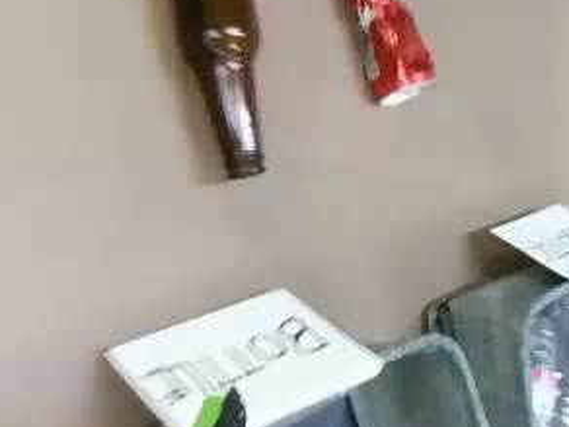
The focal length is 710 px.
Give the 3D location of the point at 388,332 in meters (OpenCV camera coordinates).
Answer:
(0.081, 0.093, 0.543)

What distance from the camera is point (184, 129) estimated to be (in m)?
0.461

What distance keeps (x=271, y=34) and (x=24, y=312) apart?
0.895 feet

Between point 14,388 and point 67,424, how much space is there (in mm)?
37

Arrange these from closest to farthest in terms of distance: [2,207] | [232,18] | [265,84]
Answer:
[2,207]
[232,18]
[265,84]

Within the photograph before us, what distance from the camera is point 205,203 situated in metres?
0.462

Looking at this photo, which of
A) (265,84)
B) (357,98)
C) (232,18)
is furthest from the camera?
(357,98)

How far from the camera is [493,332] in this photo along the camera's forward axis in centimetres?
51.5

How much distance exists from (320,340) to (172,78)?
194 millimetres

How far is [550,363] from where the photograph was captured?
0.577m

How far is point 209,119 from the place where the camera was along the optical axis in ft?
1.556

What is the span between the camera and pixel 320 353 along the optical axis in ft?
1.348

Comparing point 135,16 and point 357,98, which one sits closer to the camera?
point 135,16

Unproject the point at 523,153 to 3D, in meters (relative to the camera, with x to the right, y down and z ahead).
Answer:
(0.247, -0.065, 0.706)

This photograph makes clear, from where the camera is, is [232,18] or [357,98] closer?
[232,18]

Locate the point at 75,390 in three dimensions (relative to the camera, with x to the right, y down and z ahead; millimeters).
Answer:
(-122, 99, 385)

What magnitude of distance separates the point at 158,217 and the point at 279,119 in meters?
0.125

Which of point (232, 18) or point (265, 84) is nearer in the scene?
point (232, 18)

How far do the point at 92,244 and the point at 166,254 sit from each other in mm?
50

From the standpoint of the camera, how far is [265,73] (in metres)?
0.511

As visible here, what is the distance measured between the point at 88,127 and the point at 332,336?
0.641ft

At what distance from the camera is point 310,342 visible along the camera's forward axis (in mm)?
420

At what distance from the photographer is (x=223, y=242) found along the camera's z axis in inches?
18.31
